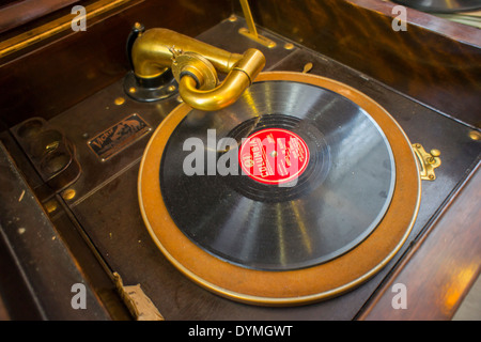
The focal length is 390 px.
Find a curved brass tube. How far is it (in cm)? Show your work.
Location: (196, 67)
Endpoints: (132, 49), (250, 83)
Apparent size = √((250 − 132)² + (83 − 49)²) = 123 px
Physical size ≈ 13.1 cm
Depth = focal length × physical size / apparent size = 390 × 13.1 / 123 = 41.5 cm
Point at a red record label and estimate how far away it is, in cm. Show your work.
Location: (274, 156)
Endpoints: (238, 156), (308, 155)
Apparent size = √((308 − 238)² + (156 − 155)²) = 70 px
Physical size ≈ 7.8 cm
Depth = focal length × physical size / apparent size = 390 × 7.8 / 70 = 43.5 cm
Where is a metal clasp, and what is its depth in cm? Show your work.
Location: (427, 161)
Endpoints: (419, 143), (433, 180)
Apparent size = √((433 − 419)² + (180 − 143)²) = 40 px
Physical size ≈ 4.3 cm
Depth = focal length × physical size / apparent size = 390 × 4.3 / 40 = 41.9 cm
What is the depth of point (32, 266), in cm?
30.8
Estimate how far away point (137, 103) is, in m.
0.528
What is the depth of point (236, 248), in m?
0.366
